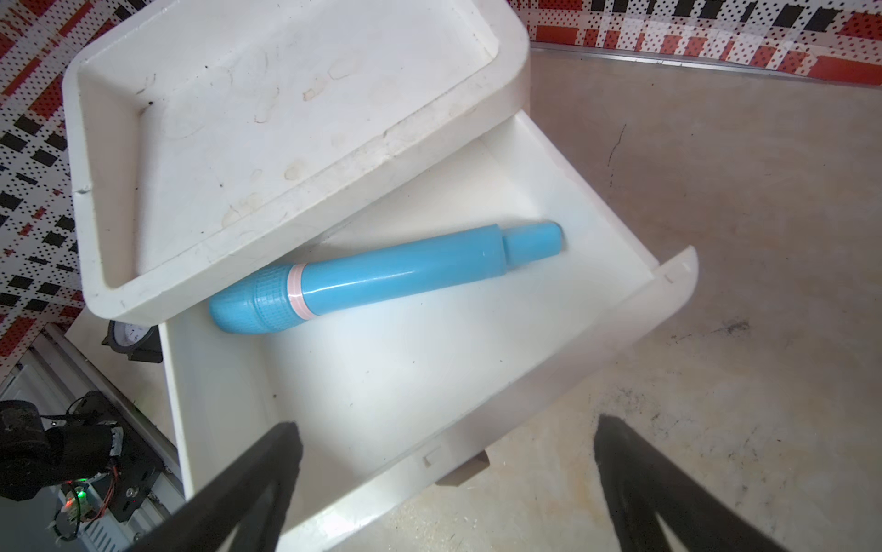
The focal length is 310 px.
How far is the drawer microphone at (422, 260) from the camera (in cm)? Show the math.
Physical span ≈ 23.7 cm
Opposite edges: (211, 315), (559, 226)
Span in the image = √((559 − 211)² + (315 − 226)²) = 359 px
Distance = focal length × physical span ÷ span in the image = 310 × 23.7 ÷ 359 = 20.5 cm
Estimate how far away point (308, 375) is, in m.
0.221
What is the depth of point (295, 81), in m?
0.207
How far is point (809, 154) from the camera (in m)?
0.345
